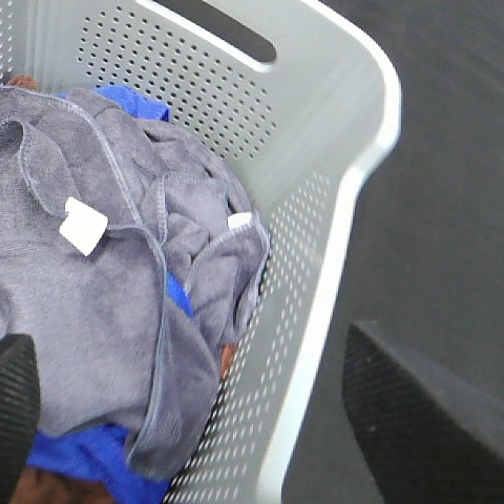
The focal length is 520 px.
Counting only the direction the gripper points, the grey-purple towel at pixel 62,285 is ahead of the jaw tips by 174 mm.
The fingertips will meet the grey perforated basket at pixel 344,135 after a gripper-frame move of 109 mm to the right, 8 mm up and 242 mm forward.
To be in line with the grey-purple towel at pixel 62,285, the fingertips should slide 71 mm to the left.
